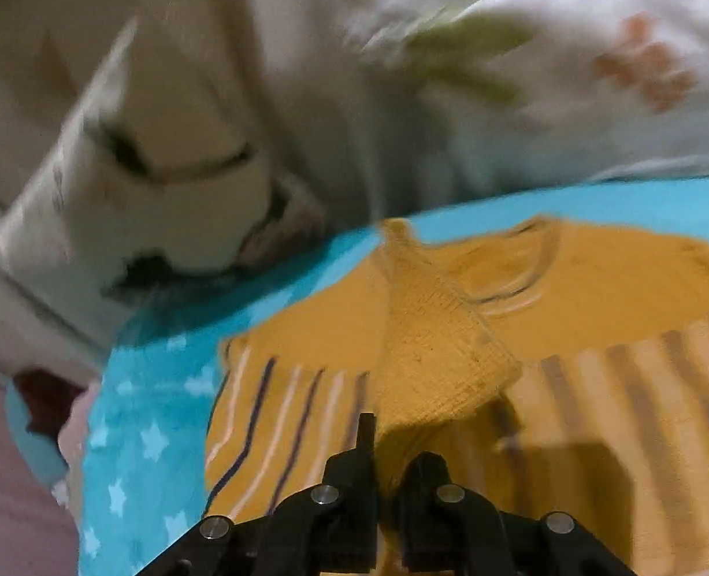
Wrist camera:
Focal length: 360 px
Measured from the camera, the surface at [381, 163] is 12.7 inches away.
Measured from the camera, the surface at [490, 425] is 6.7 inches away.
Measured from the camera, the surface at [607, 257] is 7.4 inches away.
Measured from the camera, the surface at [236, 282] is 14.3 inches away.
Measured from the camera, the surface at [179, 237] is 10.7 inches away.
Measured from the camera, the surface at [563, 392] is 6.4 inches away.
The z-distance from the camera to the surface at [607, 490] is 4.7 inches.
